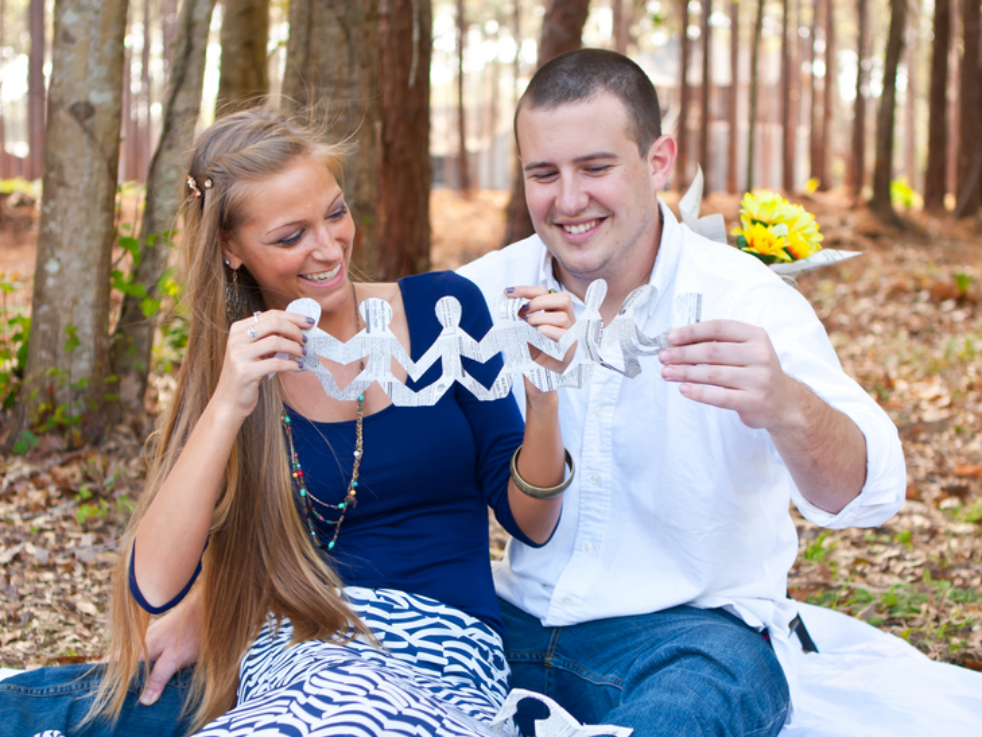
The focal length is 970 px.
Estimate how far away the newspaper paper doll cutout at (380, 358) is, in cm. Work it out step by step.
Edge pixels: (379, 298), (393, 404)
Physical span ≈ 22.5 cm
Span in pixels = √((393 − 379)² + (404 − 298)²) = 107 px
Depth = focal length × physical span / span in pixels = 970 × 22.5 / 107 = 204.0 cm
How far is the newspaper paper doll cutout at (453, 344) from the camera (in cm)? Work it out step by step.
Edge pixels: (442, 296), (442, 396)
Physical span ≈ 21.8 cm
Span in pixels = 396 − 296 = 100 px
Depth = focal length × physical span / span in pixels = 970 × 21.8 / 100 = 211.5 cm
